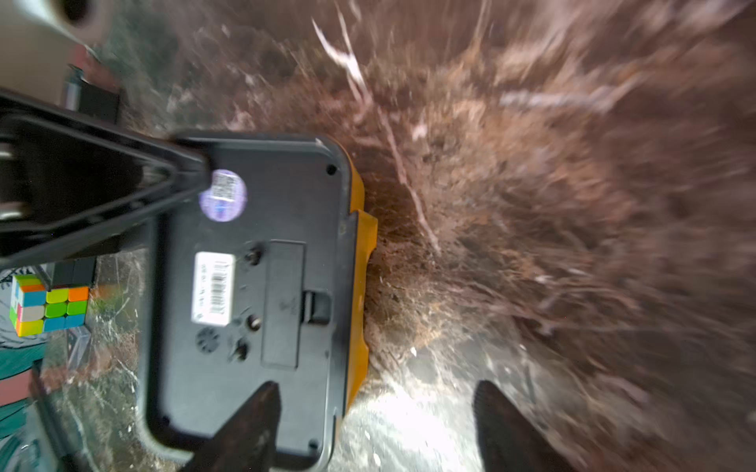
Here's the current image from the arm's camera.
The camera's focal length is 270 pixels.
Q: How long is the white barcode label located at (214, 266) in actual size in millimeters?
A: 32 mm.
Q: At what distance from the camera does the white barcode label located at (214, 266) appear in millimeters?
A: 127 mm.
